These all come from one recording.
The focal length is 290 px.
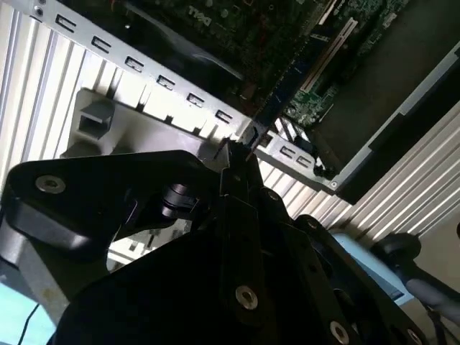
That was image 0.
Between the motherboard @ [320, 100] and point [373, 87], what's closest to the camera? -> point [373, 87]
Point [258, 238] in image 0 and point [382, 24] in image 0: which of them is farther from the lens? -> point [382, 24] in image 0
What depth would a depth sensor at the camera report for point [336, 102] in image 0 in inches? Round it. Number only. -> 13
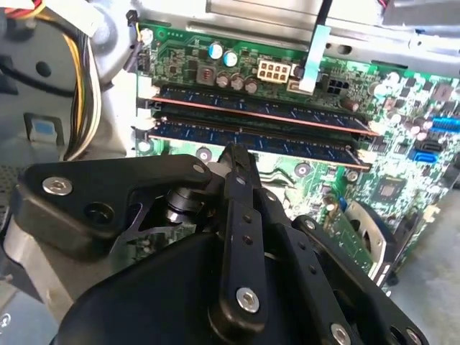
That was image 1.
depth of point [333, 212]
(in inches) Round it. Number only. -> 9
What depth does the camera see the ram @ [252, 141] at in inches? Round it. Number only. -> 7
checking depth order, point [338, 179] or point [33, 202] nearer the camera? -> point [33, 202]
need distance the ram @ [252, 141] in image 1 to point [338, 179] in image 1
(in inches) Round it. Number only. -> 3
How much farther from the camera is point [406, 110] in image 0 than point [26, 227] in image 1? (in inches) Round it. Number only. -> 5
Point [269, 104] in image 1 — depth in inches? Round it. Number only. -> 7
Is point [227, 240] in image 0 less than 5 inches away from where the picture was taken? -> Yes.
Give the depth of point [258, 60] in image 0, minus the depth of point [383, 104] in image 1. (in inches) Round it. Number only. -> 5
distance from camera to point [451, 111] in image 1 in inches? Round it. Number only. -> 8
